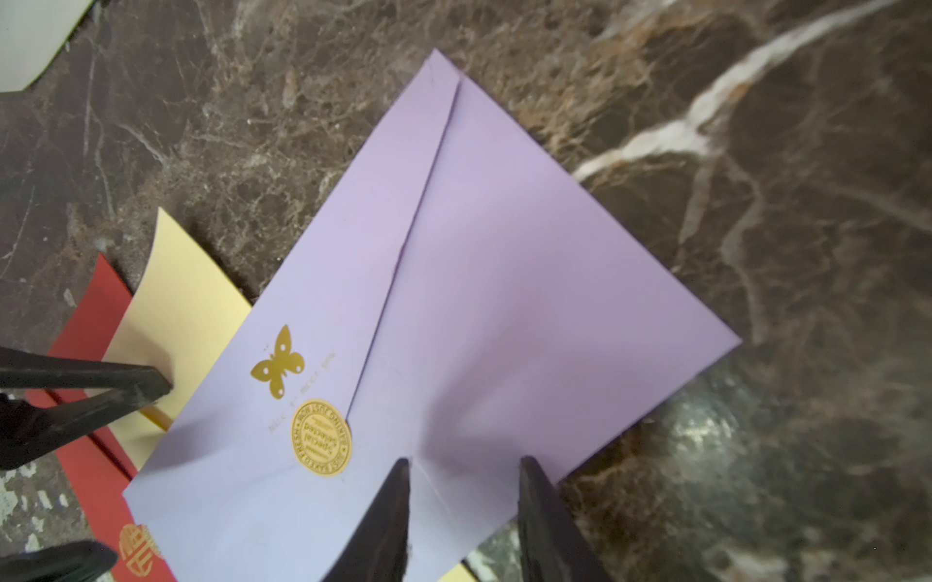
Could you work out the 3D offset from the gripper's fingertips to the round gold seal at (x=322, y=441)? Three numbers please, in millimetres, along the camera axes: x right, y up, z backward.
-51, 0, -22
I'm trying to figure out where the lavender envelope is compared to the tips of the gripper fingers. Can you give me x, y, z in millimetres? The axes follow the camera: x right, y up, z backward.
1, 49, -4
